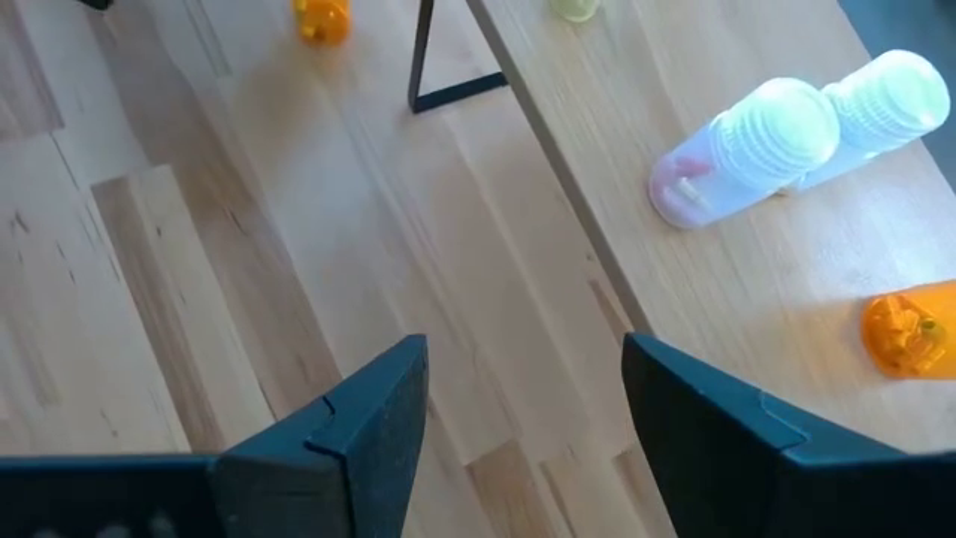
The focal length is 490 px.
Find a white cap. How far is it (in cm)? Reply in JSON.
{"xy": [774, 139], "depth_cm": 15.0}
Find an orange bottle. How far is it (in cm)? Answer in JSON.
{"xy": [320, 35], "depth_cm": 33.9}
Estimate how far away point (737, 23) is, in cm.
24.5
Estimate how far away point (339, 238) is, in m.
0.315
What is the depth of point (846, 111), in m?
0.177
